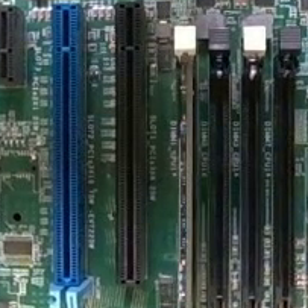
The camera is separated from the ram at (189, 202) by nineteen centimetres.
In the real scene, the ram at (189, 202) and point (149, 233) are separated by two centimetres, point to point.
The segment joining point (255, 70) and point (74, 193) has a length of seven centimetres.
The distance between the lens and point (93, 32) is twenty centimetres.
